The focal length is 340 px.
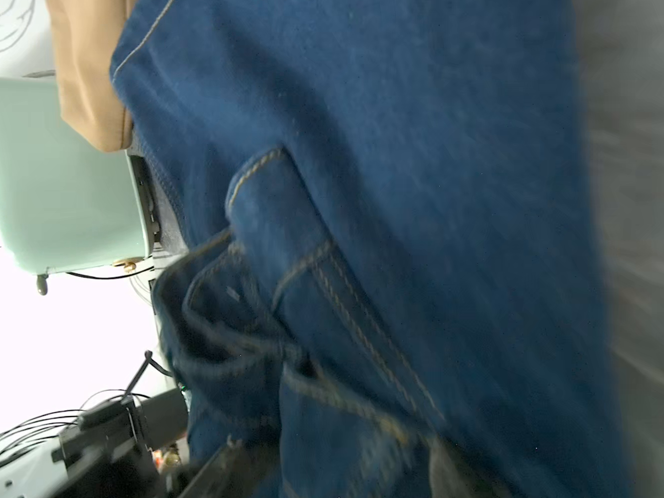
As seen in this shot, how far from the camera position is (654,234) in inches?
2.39

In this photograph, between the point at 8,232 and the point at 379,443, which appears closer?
the point at 379,443

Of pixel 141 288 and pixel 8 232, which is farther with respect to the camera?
pixel 141 288

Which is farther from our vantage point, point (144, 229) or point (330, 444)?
point (144, 229)

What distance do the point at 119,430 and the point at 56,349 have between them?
39.8 centimetres

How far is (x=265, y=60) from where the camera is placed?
0.110 meters

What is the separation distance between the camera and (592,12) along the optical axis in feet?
0.194

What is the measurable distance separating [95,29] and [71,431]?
0.383m

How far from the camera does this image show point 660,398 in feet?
0.208

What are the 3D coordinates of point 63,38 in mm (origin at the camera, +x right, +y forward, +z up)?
(-198, 260, 144)

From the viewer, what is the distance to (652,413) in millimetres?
64

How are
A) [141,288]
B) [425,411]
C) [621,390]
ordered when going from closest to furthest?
[621,390] < [425,411] < [141,288]

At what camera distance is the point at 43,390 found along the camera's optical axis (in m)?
0.666

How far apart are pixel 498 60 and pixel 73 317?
815 millimetres

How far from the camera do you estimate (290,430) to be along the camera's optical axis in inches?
4.84

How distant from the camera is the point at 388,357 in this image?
4.26 inches

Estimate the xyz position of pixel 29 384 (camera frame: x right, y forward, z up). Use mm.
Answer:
(-586, 650, -246)

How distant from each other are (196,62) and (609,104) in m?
0.136

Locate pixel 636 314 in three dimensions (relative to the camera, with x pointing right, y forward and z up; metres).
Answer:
(0.061, 0.065, -0.012)

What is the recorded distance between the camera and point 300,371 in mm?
132

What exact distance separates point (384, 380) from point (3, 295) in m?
0.757

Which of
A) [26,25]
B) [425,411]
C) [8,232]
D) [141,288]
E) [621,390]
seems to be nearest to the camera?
[621,390]

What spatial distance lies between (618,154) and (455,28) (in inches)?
1.46
